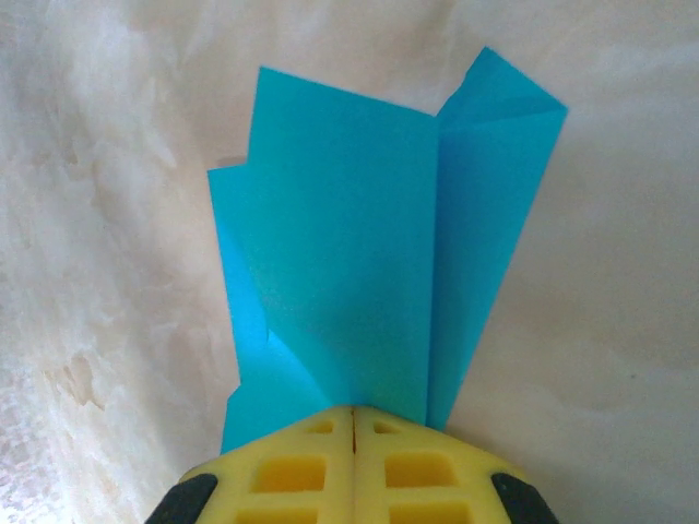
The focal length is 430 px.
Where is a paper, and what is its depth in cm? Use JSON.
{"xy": [369, 217], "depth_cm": 7.8}
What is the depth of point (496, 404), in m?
0.073
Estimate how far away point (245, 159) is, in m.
0.102
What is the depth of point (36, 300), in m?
0.230
